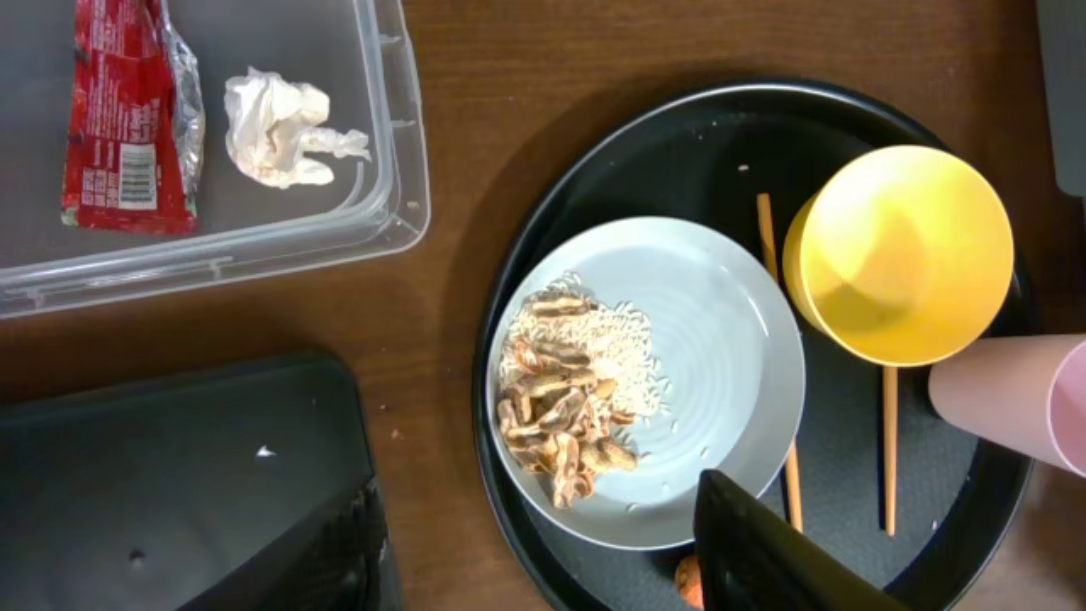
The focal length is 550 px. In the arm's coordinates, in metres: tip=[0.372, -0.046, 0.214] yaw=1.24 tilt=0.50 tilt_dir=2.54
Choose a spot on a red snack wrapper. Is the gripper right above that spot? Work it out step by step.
Red snack wrapper: at (117, 117)
Where the gripper would land: (486, 378)
Error right in the image ≈ -0.181 m
Error up in the image ≈ 0.127 m
Image right, in the arm's axes = (cos(yaw), sin(yaw)) = (cos(1.24), sin(1.24)) = (0.325, 0.946)
Image up, in the arm's axes = (-sin(yaw), cos(yaw)) = (-0.946, 0.325)
Move = error right * image right + error up * image up = -0.181 * (0.325, 0.946) + 0.127 * (-0.946, 0.325) = (-0.179, -0.130) m
New position = tip + move = (0.372, -0.046) + (-0.179, -0.130) = (0.193, -0.176) m
Distance to move = sqrt((-0.179)^2 + (-0.130)^2) = 0.221 m
Lined up (within 0.02 m)? 0.221 >= 0.02, so no
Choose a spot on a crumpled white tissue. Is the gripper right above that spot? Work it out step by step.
Crumpled white tissue: at (291, 131)
Where the gripper would land: (486, 378)
Error right in the image ≈ -0.098 m
Error up in the image ≈ 0.122 m
Image right, in the arm's axes = (cos(yaw), sin(yaw)) = (cos(1.24), sin(1.24)) = (0.325, 0.946)
Image up, in the arm's axes = (-sin(yaw), cos(yaw)) = (-0.946, 0.325)
Move = error right * image right + error up * image up = -0.098 * (0.325, 0.946) + 0.122 * (-0.946, 0.325) = (-0.147, -0.053) m
New position = tip + move = (0.372, -0.046) + (-0.147, -0.053) = (0.225, -0.099) m
Distance to move = sqrt((-0.147)^2 + (-0.053)^2) = 0.156 m
Lined up (within 0.02 m)? 0.156 >= 0.02, so no
